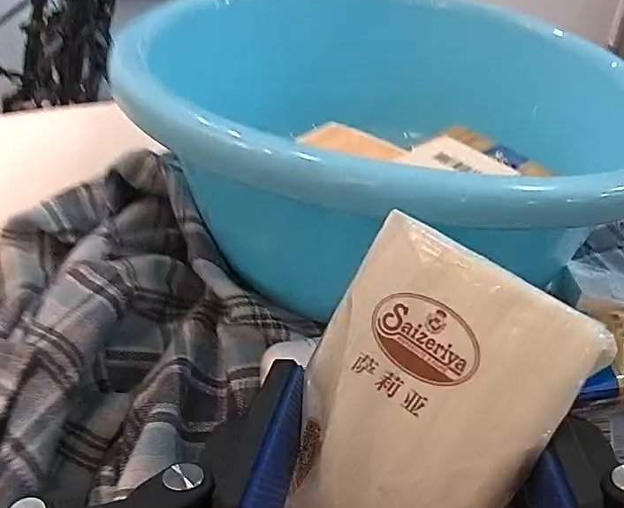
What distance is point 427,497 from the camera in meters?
0.090

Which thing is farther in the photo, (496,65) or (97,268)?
(496,65)

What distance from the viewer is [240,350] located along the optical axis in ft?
0.767

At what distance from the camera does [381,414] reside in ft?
0.321

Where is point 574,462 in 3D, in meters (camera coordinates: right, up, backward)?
(0.042, -0.035, -0.077)

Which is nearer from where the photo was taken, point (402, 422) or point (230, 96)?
point (402, 422)

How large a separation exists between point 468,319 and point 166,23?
0.832 ft

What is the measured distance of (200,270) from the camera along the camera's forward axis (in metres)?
0.251

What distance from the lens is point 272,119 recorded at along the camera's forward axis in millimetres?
372

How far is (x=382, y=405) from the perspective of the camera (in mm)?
98

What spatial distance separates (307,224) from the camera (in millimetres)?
200

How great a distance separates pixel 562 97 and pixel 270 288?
0.234 meters

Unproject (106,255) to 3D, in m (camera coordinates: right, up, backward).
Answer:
(-0.096, -0.001, -0.240)

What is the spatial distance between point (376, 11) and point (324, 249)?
248 mm

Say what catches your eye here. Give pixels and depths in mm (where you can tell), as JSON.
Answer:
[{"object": "cream Saizeriya packet", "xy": [435, 404], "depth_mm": 92}, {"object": "blue basin", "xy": [404, 148]}]

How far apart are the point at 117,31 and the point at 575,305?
291.7 centimetres

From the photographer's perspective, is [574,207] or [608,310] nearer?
[574,207]

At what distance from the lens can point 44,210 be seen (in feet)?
0.887
